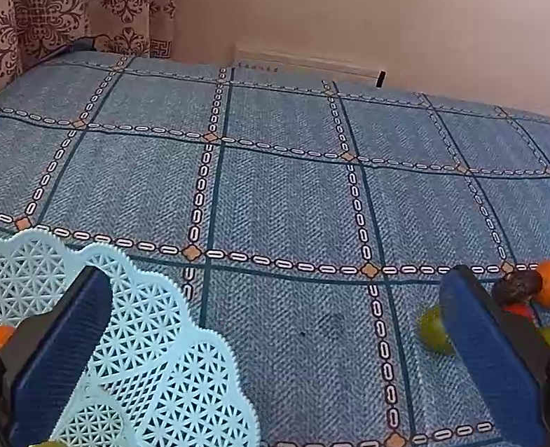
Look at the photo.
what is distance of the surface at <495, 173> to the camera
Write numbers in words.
forty-two centimetres
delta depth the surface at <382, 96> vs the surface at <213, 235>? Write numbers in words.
twenty centimetres
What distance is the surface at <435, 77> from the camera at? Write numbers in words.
one hundred nine centimetres
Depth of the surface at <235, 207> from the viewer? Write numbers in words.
thirty-two centimetres
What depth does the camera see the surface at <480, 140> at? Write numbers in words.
forty-six centimetres
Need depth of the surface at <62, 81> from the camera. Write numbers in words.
forty-one centimetres
